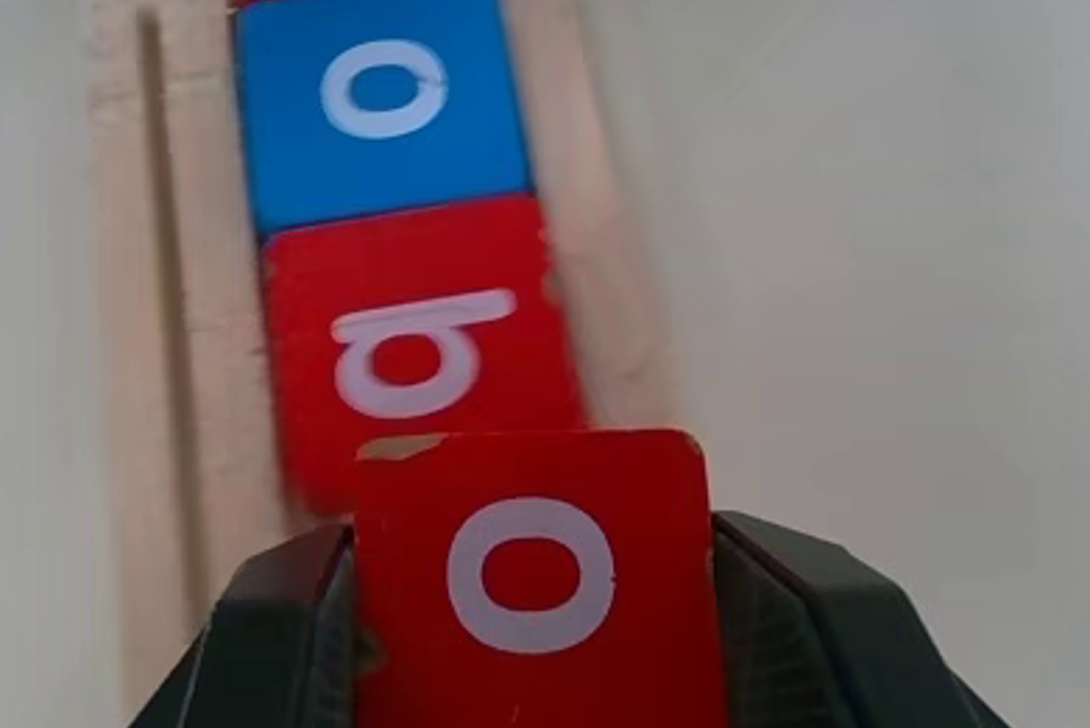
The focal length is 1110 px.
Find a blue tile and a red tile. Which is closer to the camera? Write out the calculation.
Blue tile: at (377, 101), depth ~ 13.2 cm
Red tile: at (533, 564), depth ~ 9.6 cm
Compare the depths: 9.6 < 13.2
Answer: red tile
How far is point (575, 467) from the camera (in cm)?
9.8
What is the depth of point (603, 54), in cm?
14.0
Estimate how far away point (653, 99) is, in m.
0.137
